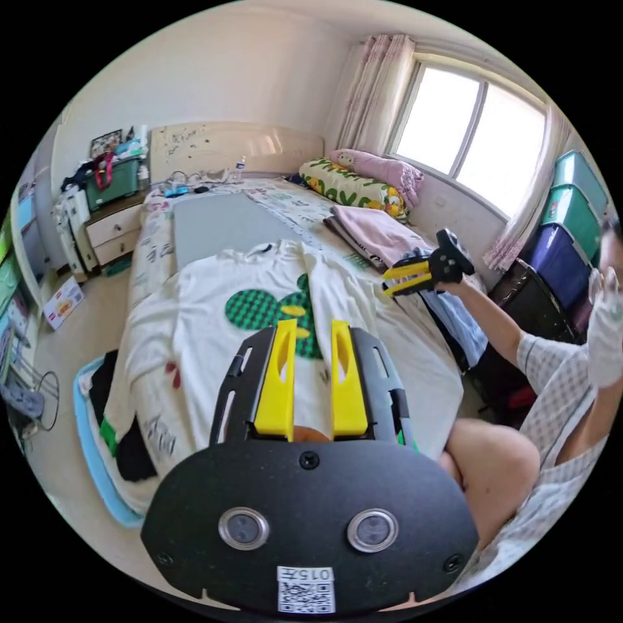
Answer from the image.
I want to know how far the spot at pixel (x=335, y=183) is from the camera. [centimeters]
124.3 cm
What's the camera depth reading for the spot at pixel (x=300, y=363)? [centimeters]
32.2 cm
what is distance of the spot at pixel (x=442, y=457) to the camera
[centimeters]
23.3 cm
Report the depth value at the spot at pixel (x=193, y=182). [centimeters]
98.4 cm
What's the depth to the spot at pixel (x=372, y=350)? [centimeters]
9.4 cm
